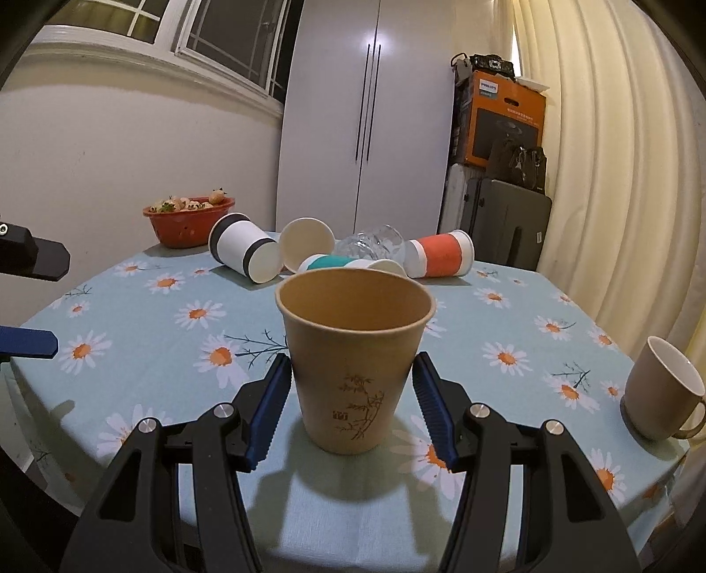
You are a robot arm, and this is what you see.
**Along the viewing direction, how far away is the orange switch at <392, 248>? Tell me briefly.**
I can't tell, because I don't see any orange switch.

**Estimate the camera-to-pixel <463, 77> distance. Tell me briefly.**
About 106.0 cm.

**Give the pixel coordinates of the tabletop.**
<154, 318>

